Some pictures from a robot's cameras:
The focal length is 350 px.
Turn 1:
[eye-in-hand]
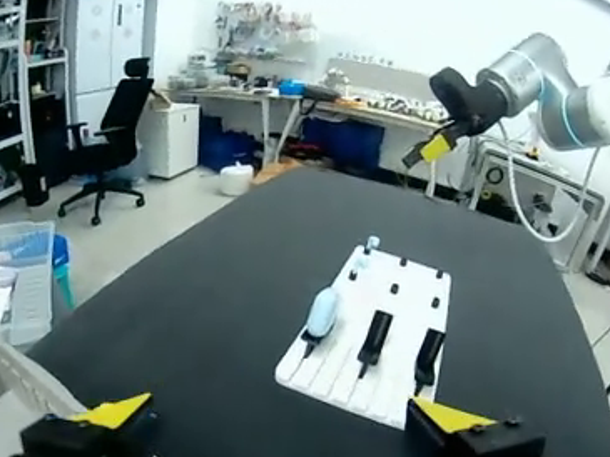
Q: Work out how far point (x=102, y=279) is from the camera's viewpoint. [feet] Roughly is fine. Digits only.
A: 5
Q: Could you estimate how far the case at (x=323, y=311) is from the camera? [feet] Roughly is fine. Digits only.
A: 1
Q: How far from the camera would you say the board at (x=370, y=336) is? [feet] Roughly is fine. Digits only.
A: 1
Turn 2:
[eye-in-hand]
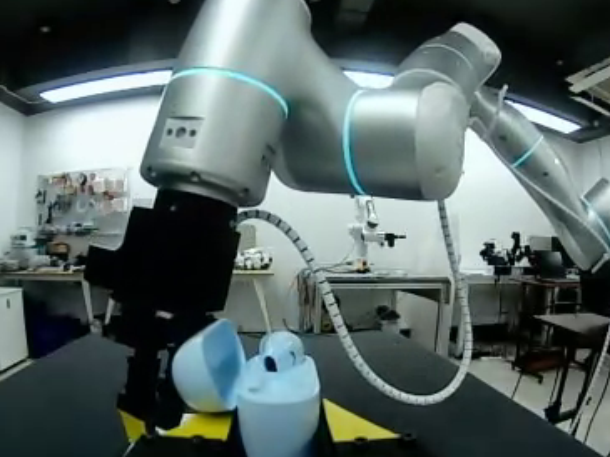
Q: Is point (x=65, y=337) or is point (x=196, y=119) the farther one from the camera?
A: point (x=65, y=337)
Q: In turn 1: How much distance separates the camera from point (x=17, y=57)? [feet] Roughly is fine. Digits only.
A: 6
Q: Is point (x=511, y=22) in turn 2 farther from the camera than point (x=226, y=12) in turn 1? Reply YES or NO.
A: NO
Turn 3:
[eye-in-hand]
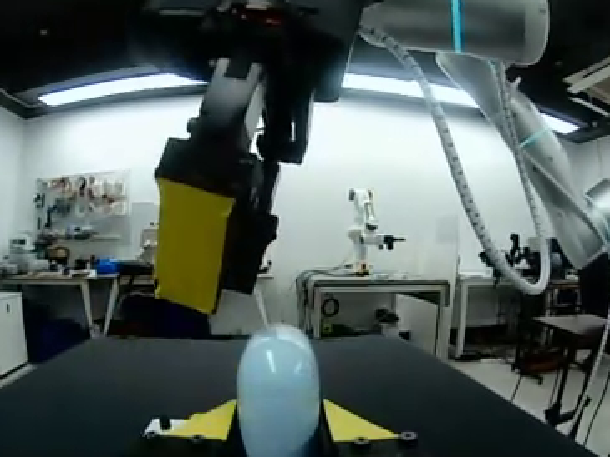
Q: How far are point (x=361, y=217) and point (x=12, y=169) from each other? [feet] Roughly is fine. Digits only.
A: 12
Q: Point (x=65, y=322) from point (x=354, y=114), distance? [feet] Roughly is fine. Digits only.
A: 11
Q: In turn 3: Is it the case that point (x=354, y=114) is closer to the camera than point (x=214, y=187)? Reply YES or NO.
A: NO
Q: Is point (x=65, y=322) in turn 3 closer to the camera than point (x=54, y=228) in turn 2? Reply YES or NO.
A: YES
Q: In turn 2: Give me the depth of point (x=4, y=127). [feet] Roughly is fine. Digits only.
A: 9
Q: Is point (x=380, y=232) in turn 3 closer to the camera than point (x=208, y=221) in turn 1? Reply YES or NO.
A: NO
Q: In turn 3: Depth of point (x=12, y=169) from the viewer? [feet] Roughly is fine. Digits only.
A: 9
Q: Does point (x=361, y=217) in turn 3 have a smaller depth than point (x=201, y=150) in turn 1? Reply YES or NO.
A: YES
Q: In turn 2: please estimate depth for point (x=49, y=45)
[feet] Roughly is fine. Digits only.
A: 8
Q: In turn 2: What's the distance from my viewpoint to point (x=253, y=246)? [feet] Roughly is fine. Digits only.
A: 10
